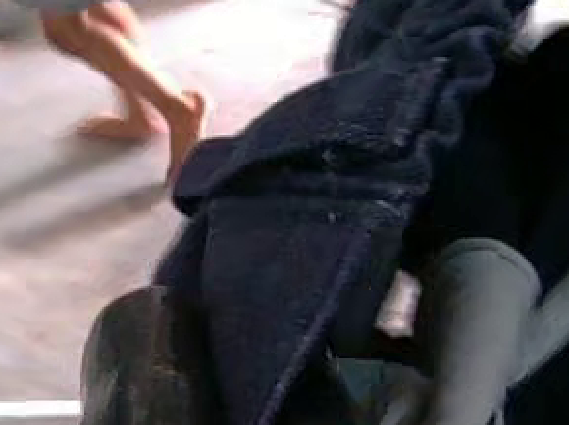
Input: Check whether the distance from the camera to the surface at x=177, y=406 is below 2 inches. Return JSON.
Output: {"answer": false}
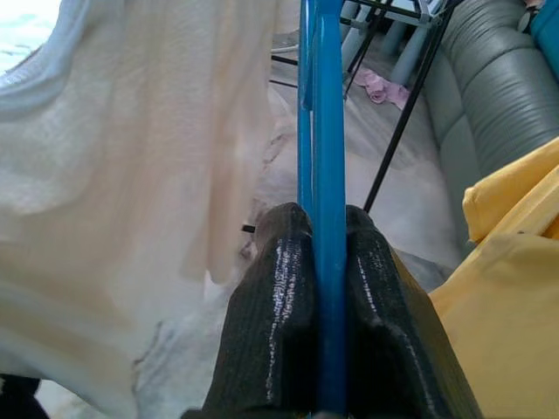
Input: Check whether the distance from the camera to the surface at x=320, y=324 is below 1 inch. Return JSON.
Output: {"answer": false}
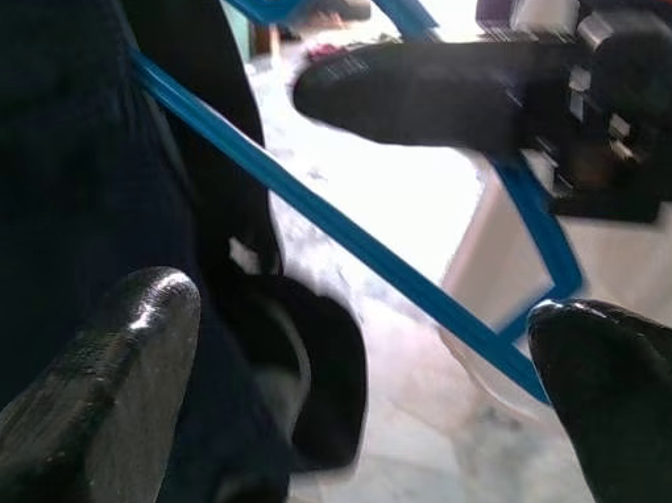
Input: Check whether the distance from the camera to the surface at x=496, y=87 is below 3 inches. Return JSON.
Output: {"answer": false}
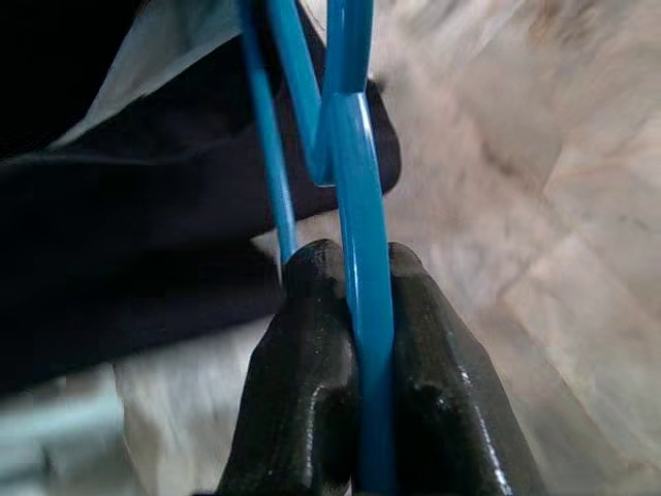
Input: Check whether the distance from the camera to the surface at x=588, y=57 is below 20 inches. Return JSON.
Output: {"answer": false}
